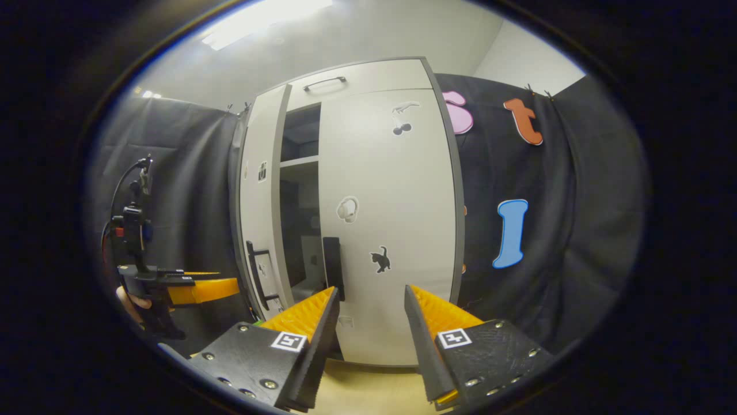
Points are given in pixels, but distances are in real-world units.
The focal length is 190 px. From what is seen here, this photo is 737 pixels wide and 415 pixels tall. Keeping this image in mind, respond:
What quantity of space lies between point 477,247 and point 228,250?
109.8 centimetres

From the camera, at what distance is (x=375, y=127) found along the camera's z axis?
1.080 ft

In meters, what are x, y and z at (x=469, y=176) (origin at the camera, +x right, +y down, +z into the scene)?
(0.343, -0.140, 0.563)

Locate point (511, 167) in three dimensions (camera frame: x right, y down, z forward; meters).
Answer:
(0.518, -0.185, 0.518)

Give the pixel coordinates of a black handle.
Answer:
(332, 268)

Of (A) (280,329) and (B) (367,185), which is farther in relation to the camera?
(B) (367,185)

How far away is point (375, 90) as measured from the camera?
1.114 ft

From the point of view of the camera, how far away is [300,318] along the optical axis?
0.297 feet

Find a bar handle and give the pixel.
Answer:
(326, 82)

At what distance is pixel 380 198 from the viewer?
12.89 inches

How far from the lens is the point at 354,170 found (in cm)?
34.0

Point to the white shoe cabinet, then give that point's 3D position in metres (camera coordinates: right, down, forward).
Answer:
[368, 74], at (-0.003, -0.387, 0.344)

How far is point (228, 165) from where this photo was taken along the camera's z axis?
720 mm

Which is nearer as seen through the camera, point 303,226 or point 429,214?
point 429,214

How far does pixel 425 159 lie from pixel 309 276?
651 millimetres

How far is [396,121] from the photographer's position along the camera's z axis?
0.319 metres

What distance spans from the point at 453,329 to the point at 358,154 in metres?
0.335

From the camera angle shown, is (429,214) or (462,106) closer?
(429,214)

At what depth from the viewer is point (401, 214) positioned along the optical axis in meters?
0.319

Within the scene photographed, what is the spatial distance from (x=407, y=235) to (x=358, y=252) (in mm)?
99
